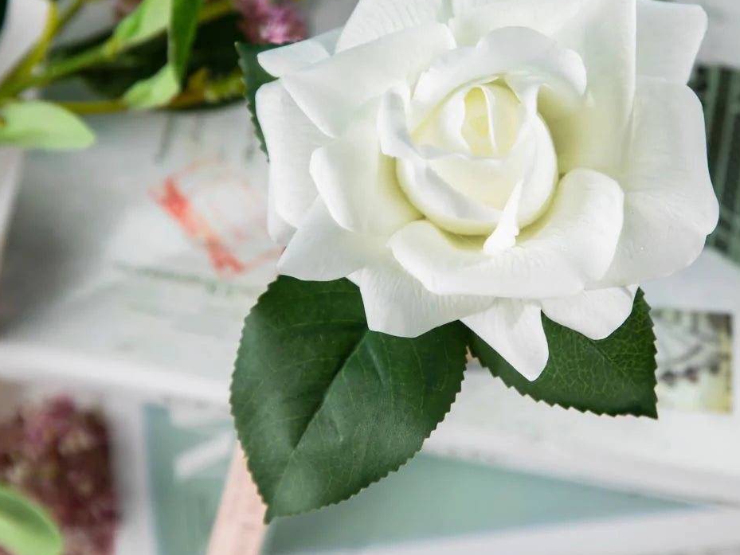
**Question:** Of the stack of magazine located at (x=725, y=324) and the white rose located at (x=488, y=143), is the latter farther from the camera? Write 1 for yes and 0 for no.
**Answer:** 0

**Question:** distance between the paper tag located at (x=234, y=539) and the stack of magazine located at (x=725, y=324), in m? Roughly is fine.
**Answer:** Approx. 0.14 metres.

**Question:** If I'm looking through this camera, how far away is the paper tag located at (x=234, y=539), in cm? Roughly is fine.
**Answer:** Approx. 46 centimetres.

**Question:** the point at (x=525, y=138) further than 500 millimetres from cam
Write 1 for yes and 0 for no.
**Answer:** 0

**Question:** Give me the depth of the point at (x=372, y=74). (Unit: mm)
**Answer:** Approx. 306 millimetres.

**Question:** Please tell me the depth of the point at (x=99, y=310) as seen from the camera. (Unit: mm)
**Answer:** Approx. 439 millimetres.

